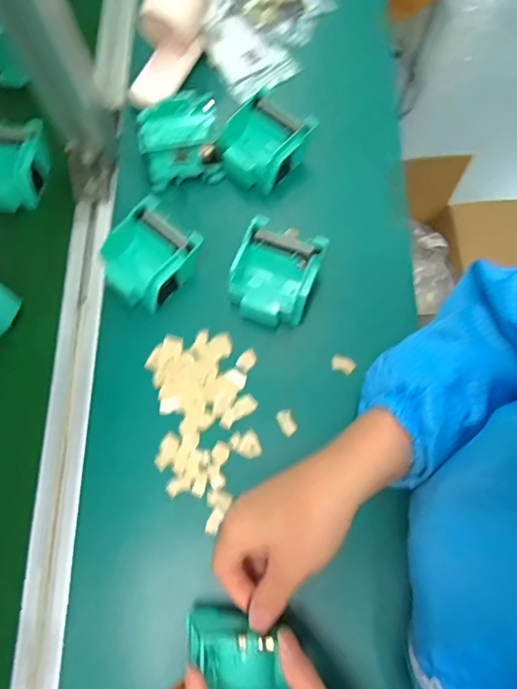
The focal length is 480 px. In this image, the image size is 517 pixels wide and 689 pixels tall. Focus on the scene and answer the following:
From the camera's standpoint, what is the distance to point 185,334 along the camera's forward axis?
448mm

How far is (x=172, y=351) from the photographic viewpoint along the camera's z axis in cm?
44.1

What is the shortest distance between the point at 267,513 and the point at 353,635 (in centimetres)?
14.5

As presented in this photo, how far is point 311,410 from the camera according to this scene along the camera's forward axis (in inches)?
16.98

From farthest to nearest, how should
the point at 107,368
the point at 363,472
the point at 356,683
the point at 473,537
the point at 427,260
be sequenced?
the point at 427,260
the point at 107,368
the point at 356,683
the point at 363,472
the point at 473,537

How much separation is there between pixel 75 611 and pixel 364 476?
26.2cm

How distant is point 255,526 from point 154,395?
0.545ft

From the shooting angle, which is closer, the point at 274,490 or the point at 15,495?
the point at 274,490

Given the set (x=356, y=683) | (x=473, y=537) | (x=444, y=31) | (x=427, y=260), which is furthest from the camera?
(x=444, y=31)

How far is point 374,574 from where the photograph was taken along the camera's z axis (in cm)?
38.9

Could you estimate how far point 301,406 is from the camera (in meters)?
0.431

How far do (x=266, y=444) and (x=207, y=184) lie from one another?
0.270 m

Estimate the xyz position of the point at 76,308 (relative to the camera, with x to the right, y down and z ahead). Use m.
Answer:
(-0.174, -0.034, 0.463)

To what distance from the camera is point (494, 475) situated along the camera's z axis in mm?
239

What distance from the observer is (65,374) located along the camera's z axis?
0.443 m

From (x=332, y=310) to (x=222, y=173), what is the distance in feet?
0.598

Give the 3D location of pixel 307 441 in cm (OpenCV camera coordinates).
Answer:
(4.3, 8.5, 42.2)

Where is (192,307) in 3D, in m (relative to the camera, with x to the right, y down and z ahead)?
(-0.062, -0.034, 0.454)

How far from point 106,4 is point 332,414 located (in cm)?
54.3

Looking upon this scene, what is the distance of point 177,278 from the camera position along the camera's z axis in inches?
17.92

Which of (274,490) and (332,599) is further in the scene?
(332,599)

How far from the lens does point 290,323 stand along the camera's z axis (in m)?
0.442

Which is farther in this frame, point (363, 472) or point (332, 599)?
point (332, 599)
